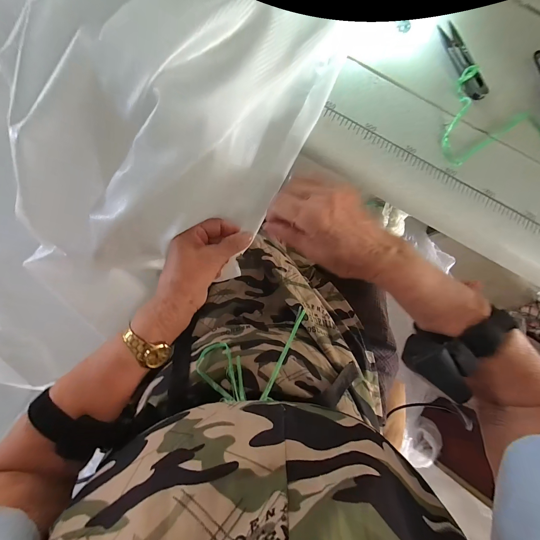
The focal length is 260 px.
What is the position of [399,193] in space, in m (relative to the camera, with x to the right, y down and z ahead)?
(0.143, -0.085, 0.284)

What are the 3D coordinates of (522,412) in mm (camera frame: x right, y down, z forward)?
(223, 125, 226)

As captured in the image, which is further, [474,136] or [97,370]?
[474,136]

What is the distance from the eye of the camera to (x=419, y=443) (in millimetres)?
720

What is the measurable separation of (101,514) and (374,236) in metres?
0.285

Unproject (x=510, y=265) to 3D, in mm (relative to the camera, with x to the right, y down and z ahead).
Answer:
(277, -5, 296)

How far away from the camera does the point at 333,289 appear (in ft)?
1.622

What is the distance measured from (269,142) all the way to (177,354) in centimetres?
28.6

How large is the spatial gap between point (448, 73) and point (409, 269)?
9.42 inches

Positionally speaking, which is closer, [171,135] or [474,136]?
[171,135]

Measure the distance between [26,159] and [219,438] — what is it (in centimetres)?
29.5

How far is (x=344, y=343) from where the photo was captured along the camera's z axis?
1.272ft

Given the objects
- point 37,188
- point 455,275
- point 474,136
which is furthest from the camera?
point 455,275

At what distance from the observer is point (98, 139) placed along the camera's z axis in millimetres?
237

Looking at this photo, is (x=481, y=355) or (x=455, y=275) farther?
(x=455, y=275)

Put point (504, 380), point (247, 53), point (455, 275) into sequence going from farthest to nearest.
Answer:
point (455, 275) → point (504, 380) → point (247, 53)

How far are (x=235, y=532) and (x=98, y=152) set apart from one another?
0.315 meters

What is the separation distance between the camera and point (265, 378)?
0.279m

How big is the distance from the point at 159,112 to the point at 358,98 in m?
0.210

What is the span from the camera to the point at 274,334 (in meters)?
0.357

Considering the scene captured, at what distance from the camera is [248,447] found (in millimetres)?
184

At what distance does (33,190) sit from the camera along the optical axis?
10.02 inches

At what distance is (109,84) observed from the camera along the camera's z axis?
0.210 meters
